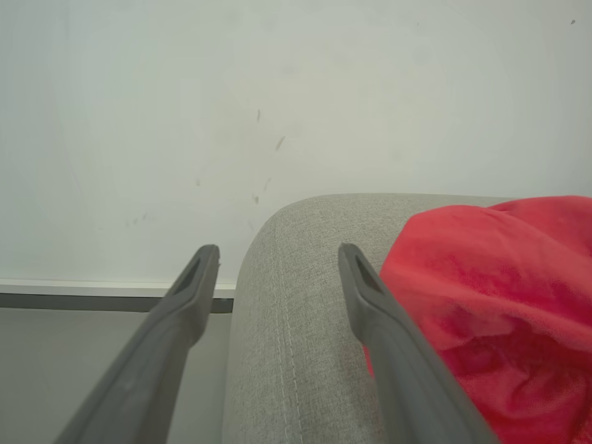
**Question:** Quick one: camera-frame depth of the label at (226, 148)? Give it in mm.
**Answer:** I can't see the label here.

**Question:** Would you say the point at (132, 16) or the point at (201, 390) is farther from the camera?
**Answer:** The point at (201, 390) sits farther back.

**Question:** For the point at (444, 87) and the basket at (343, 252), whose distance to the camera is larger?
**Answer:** I can't find the basket in this picture.

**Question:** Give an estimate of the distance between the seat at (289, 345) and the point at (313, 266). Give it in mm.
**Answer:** My estimate is 64mm.

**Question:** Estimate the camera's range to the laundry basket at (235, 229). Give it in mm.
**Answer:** No laundry basket in view, so I can't say.

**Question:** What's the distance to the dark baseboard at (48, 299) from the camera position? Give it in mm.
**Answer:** Approximately 527mm.

